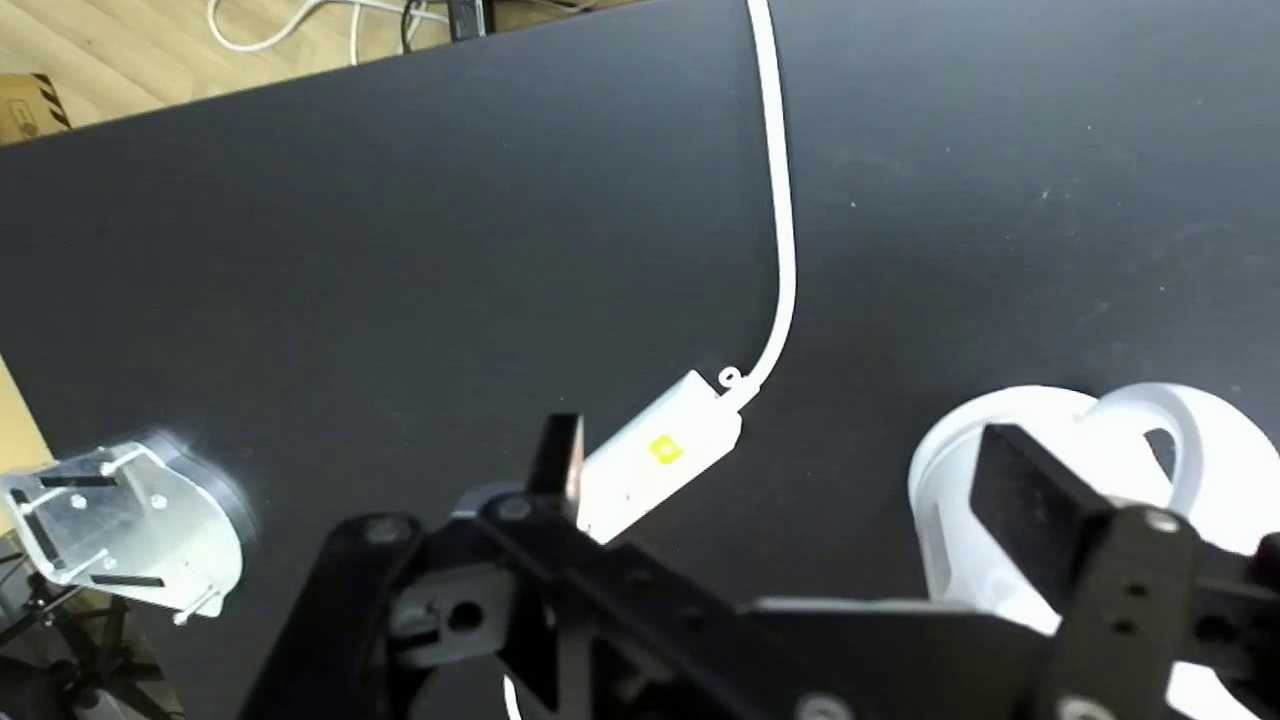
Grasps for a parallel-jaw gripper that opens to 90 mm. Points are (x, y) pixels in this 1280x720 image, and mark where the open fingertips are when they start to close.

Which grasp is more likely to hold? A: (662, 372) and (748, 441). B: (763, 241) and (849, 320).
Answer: A

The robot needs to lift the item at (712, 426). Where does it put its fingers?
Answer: [[652, 379], [731, 458]]

